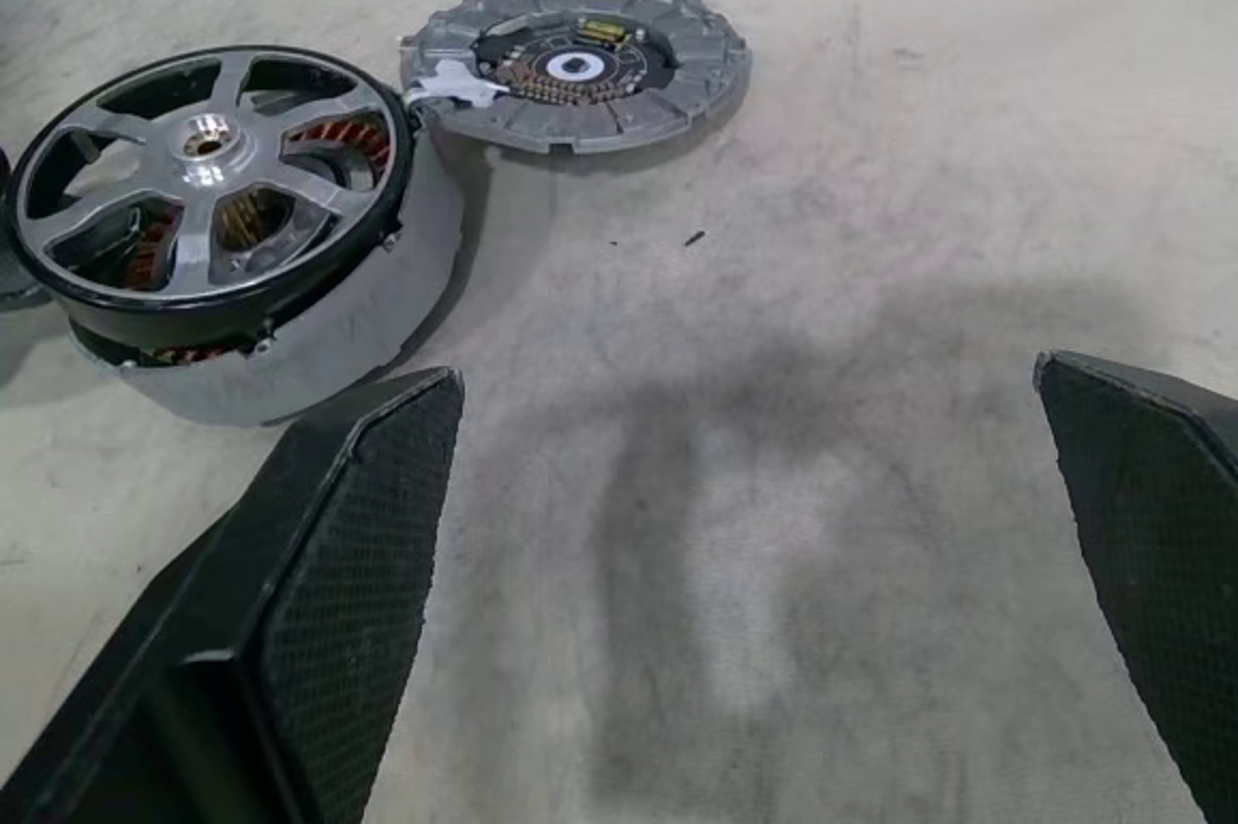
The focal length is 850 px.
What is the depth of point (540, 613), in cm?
14.5
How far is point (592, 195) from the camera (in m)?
0.198
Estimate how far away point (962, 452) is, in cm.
14.8
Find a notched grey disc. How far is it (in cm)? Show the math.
Position in the image: (587, 90)
Edge pixels: (401, 62), (750, 62)
Size in pixels = 750 - 401 = 349 px
Actual size ≈ 8.8 cm
Distance from the camera = focal length × actual size / size in pixels = 850 × 8.8 / 349 = 21.4 cm
